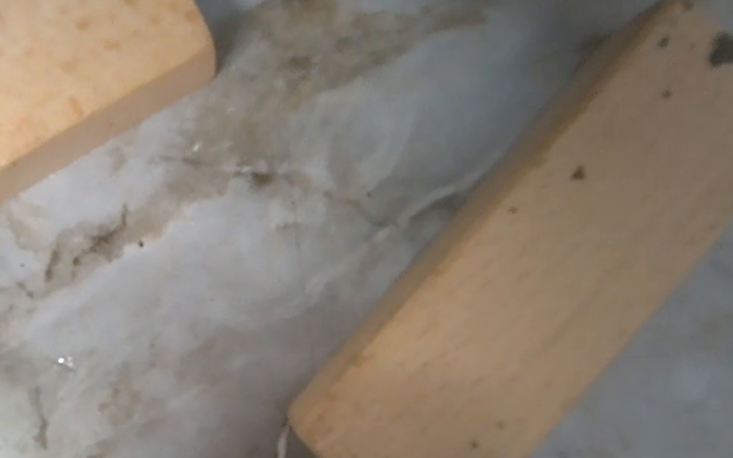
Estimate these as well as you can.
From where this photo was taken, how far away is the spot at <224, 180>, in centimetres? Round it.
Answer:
The spot at <224, 180> lies at roughly 10cm from the camera.
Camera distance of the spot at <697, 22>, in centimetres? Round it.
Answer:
The camera is separated from the spot at <697, 22> by 11cm.
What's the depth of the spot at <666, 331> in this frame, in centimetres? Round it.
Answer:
The estimated depth of the spot at <666, 331> from the camera is 12cm.
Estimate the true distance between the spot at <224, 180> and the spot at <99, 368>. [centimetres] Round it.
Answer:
The segment joining the spot at <224, 180> and the spot at <99, 368> has a length of 4cm.
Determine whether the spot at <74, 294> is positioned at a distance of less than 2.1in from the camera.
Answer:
nope
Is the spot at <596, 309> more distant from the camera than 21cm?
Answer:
nope
